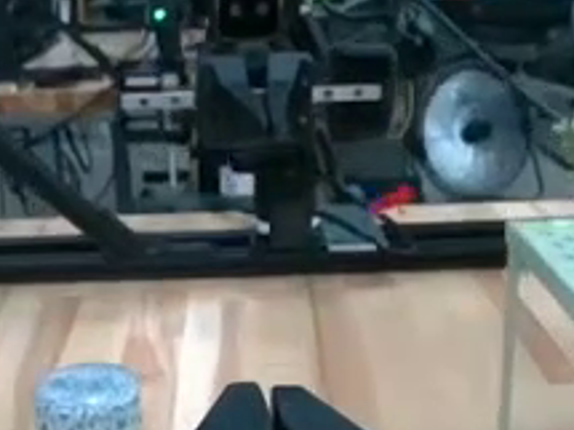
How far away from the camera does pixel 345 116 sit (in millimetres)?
602

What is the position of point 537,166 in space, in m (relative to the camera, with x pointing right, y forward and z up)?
(1.073, 3.918, 0.199)

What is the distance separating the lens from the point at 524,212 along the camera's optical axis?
34.82 inches

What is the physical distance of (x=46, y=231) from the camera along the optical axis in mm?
845

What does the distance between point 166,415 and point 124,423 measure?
0.058 meters

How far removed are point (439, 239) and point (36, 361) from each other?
1.225 ft

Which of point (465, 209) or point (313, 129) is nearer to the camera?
point (313, 129)

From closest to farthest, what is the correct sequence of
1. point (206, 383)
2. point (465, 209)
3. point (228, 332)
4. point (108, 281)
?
point (206, 383) → point (228, 332) → point (108, 281) → point (465, 209)

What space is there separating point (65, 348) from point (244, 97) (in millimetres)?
226

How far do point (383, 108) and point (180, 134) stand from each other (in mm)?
138

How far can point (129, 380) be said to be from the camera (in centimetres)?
49.2

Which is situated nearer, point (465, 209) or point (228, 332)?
point (228, 332)

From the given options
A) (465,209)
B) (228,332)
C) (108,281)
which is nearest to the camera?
(228,332)

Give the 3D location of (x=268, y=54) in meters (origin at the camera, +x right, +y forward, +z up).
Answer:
(-0.014, 0.579, 0.103)

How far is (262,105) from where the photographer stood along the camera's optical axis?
0.562 metres

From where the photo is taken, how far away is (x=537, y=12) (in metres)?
4.330

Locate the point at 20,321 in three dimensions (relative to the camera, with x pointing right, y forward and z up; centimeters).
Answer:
(-21.0, 66.1, -8.4)

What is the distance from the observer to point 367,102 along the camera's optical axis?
0.599 meters

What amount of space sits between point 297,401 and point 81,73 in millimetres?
1836

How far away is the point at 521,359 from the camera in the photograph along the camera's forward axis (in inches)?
23.70

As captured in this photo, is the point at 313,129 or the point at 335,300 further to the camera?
the point at 335,300

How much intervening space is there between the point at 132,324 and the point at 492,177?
3119mm

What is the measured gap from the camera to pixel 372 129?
608 millimetres
